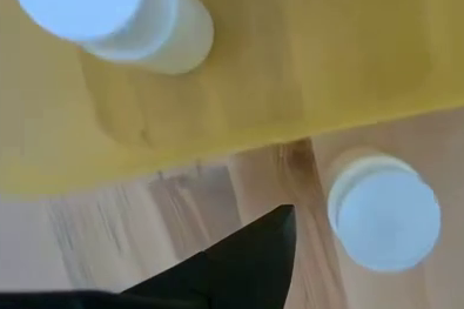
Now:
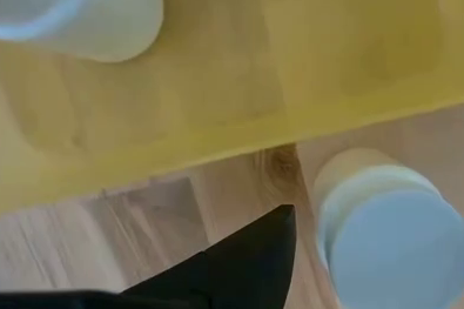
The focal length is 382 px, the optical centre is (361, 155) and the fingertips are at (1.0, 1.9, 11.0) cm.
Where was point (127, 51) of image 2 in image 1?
[186, 66]
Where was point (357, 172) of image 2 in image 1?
[359, 161]
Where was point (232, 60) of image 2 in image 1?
[264, 73]
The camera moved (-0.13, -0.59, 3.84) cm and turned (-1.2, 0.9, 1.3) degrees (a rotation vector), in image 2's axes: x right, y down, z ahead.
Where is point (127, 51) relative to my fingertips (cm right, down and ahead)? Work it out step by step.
In image 1: (186, 66)
Lens distortion: small
Without the rotation = (186, 66) rotated by (1.2, -0.9, -1.3) degrees = (176, 61)
Shift in x = 176 - 127 = 49 px
Pixels from centre = 176 - 361 = -185 px
Depth = (focal length * move right - pixels from centre * move ahead) / shift = (382 * (-0.13) - (-185) * 3.84) / 49 = (-49.66 - (-710.4)) / 49 = 660.74 / 49 = 13.5 cm
Right of the camera = (x - centre x) * depth / focal length = (127 - 361) * 13.5 / 382 = -8.3 cm
Down from the camera = (y - centre y) * depth / focal length = (51 - 155) * 13.5 / 382 = -3.7 cm
From the fingertips = (right, down, depth) - fingertips = (-8.3, -3.7, 13.5) - (1.0, 1.9, 11.0) = (-9.3, -5.6, 2.5) cm
Between the fingers? no
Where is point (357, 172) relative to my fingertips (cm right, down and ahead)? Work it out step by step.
In image 1: (359, 161)
Lens distortion: small
Without the rotation = (359, 161) rotated by (1.2, -0.9, -1.3) degrees = (353, 153)
Shift in y = 153 - 172 = -19 px
Pixels from centre = 153 - 155 = -2 px
Depth = (focal length * move down - pixels from centre * move ahead) / shift = (382 * (-0.59) - (-2) * 3.84) / (-19) = (-225.38 - (-7.68)) / (-19) = -217.7 / (-19) = 11.5 cm
Right of the camera = (x - centre x) * depth / focal length = (357 - 361) * 11.5 / 382 = -0.1 cm
Down from the camera = (y - centre y) * depth / focal length = (172 - 155) * 11.5 / 382 = 0.5 cm
From the fingertips = (right, down, depth) - fingertips = (-0.1, 0.5, 11.5) - (1.0, 1.9, 11.0) = (-1.1, -1.4, 0.5) cm
Between the fingers? maybe
